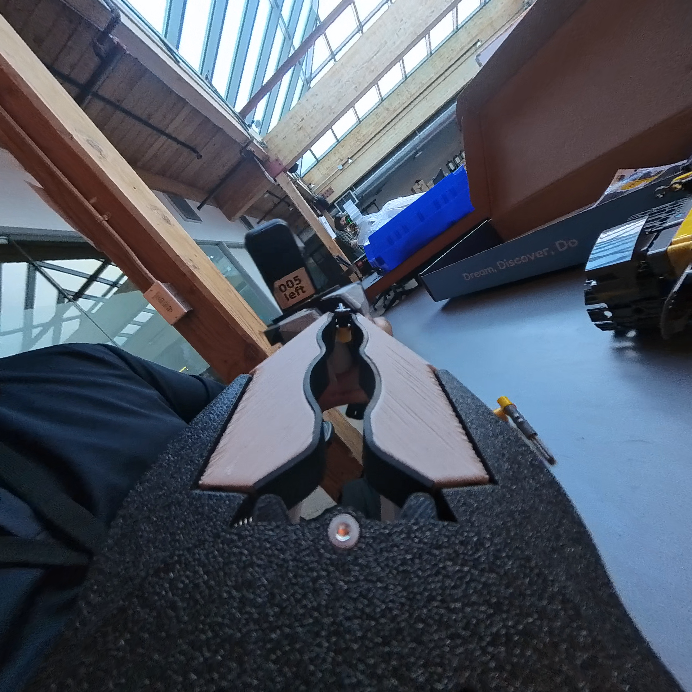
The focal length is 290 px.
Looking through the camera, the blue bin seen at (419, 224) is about 72.1 centimeters away.
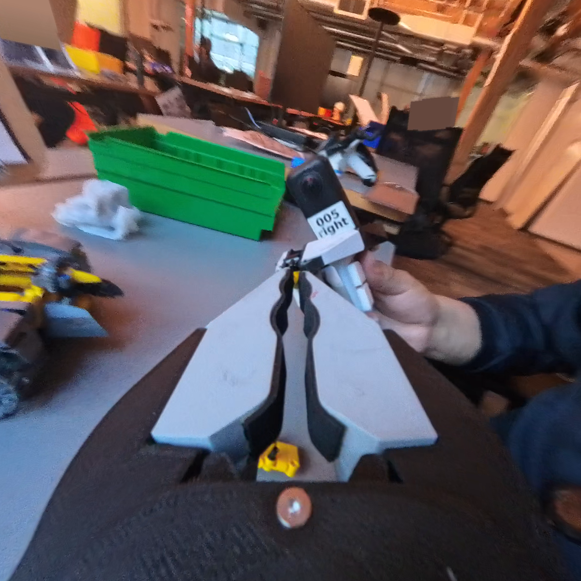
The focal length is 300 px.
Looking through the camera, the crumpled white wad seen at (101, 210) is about 40.7 centimeters away.
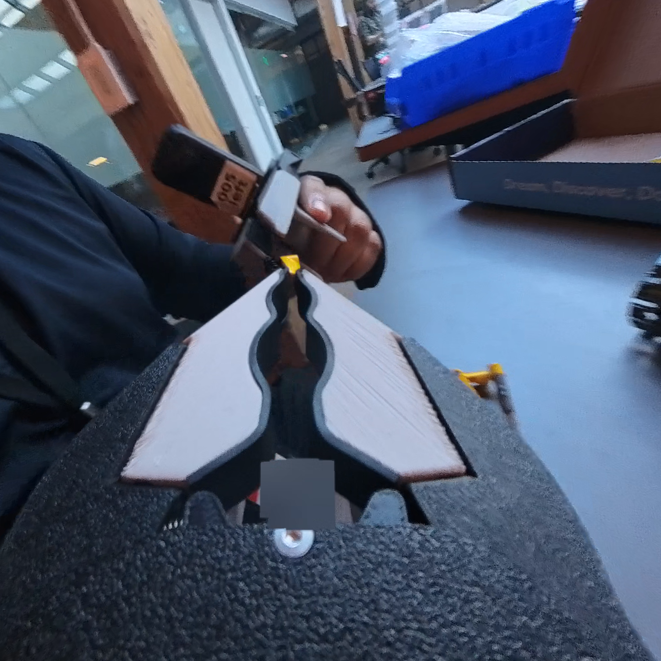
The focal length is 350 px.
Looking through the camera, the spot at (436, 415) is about 7.9 centimeters away.
